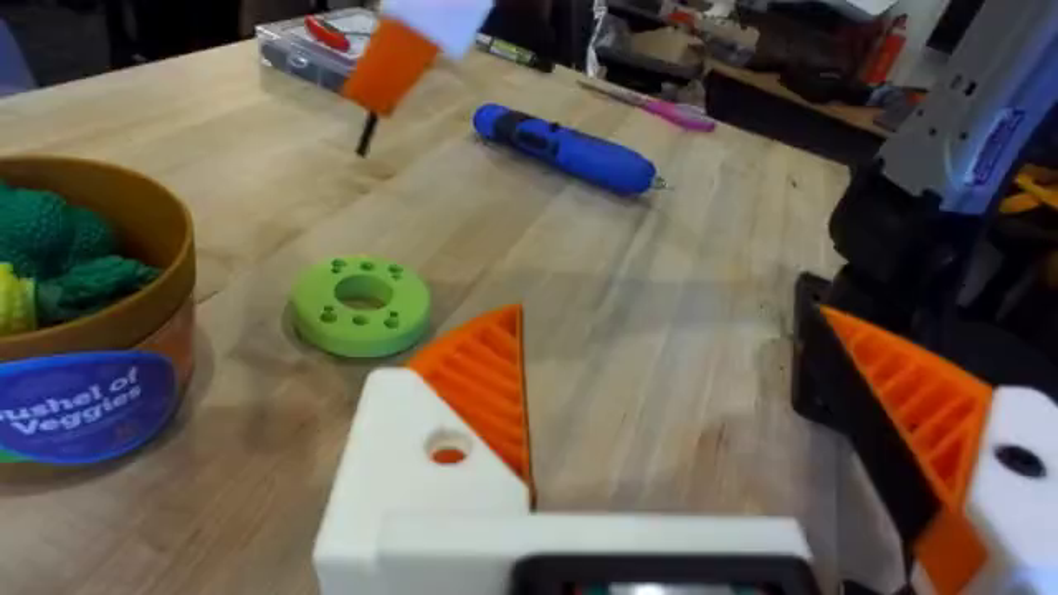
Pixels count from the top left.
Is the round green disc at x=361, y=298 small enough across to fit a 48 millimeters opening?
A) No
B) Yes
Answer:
A
